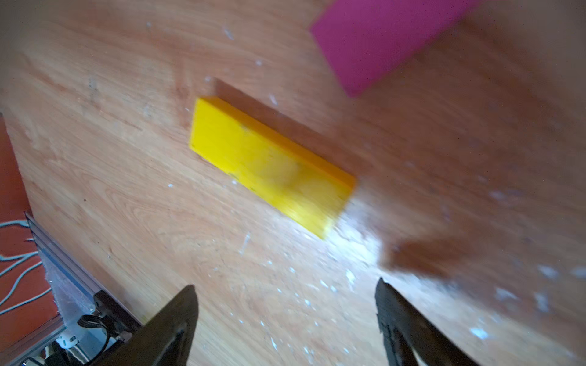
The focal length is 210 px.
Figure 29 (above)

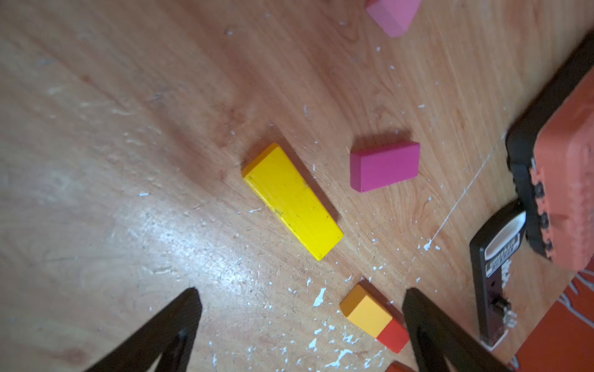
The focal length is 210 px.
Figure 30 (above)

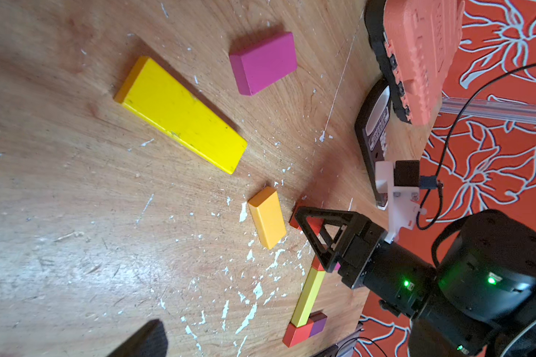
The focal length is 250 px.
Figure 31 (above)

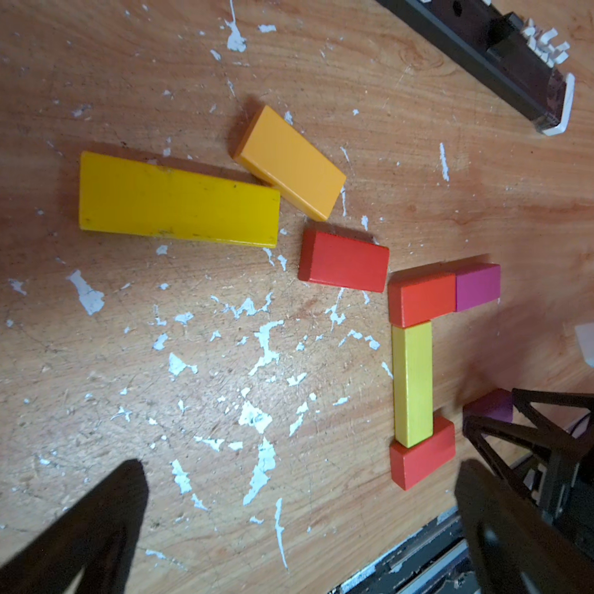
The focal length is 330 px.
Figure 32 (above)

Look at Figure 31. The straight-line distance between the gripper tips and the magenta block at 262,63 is 7.0in.
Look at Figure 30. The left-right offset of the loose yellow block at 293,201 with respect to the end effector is 0.2in left.
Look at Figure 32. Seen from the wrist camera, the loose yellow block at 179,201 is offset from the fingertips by 2.2in left.
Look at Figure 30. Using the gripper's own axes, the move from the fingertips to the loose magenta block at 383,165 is 2.6in right, 0.9in up and 3.5in forward.
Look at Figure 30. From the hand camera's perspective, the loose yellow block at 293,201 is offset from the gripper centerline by 0.4in up.
